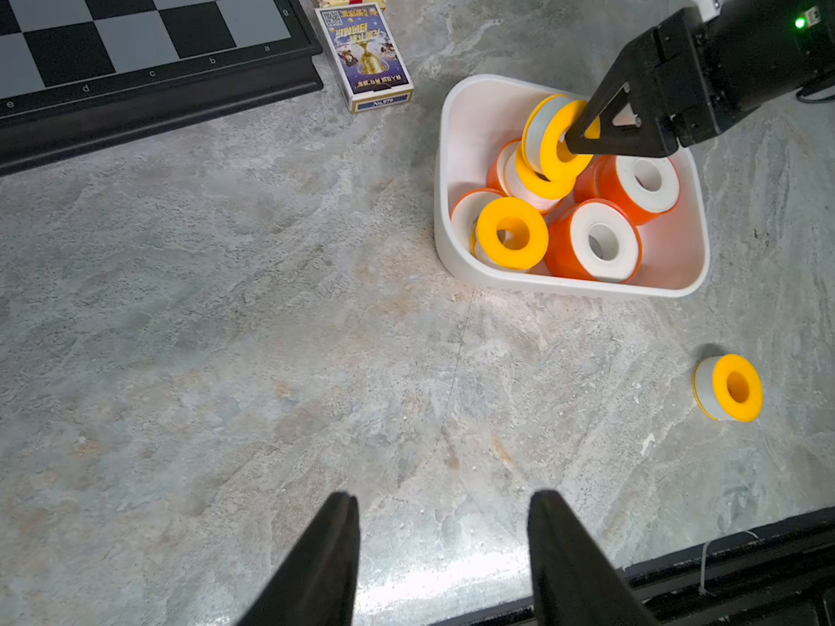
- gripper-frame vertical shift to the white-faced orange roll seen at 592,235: down: 3.2 centimeters
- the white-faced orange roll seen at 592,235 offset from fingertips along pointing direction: 26.3 centimeters
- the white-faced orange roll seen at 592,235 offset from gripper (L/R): right: 13.1 centimeters
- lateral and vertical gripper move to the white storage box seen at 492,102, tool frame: right: 4.2 centimeters and up: 6.7 centimeters
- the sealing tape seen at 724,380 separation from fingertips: 37.8 centimeters
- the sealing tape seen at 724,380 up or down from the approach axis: down
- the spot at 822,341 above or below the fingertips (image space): above
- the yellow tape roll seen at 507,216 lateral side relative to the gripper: right
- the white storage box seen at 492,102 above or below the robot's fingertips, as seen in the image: above
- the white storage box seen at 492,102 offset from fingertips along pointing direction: 31.1 centimeters
